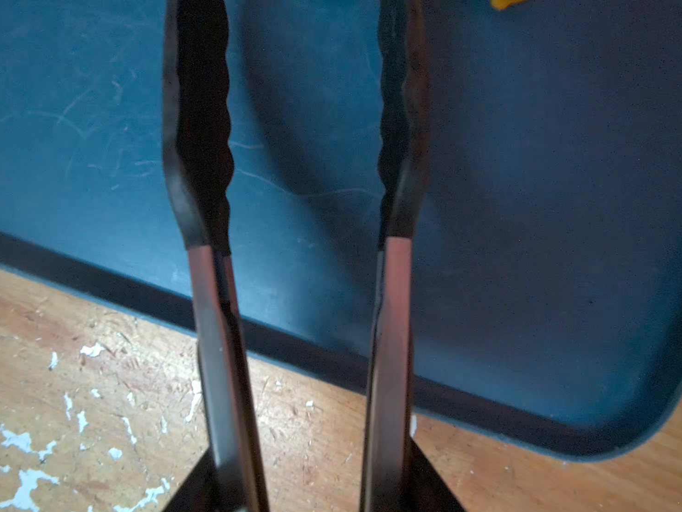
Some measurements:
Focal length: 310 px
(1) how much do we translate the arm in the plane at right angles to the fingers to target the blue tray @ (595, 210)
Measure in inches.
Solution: 4.5 to the right / 2.0 up
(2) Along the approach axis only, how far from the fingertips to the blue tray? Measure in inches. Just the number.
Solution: 2.4
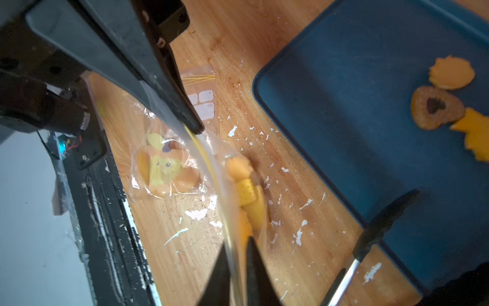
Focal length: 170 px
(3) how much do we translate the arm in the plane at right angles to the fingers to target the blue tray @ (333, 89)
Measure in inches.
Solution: 5.4 to the right / 1.9 up
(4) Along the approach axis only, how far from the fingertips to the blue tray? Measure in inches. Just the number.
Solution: 7.9
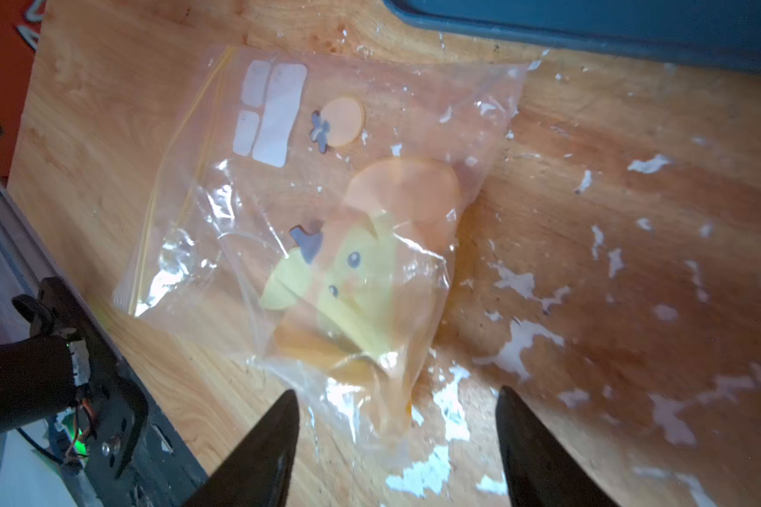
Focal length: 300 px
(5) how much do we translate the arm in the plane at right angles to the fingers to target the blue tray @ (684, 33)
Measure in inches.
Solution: 3.9 to the right / 4.0 up
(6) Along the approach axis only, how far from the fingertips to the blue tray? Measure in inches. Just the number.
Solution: 2.4
